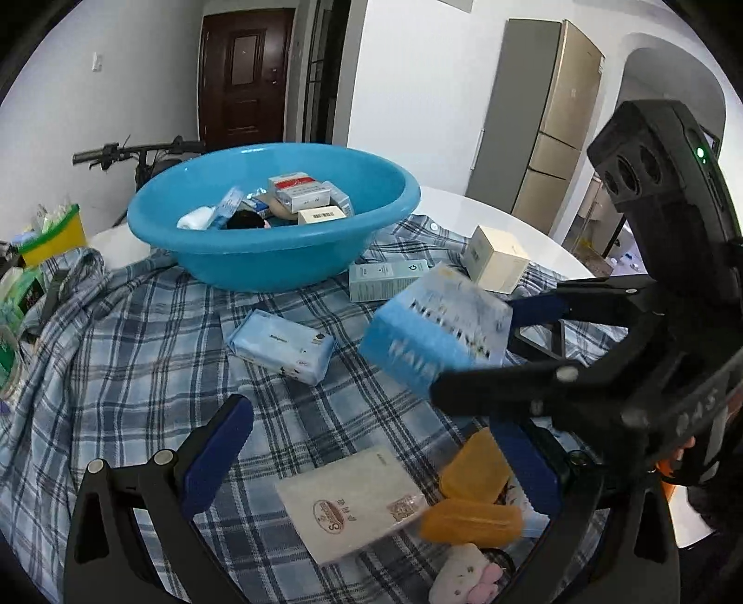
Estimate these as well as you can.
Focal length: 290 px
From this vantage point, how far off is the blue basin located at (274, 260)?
The depth is 22.0 centimeters.
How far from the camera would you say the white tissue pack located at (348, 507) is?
The depth is 13.4 centimeters.
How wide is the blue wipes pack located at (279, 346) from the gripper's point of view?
Close to 4.4 centimeters.
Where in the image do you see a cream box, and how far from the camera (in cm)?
(497, 258), 29.4 centimeters
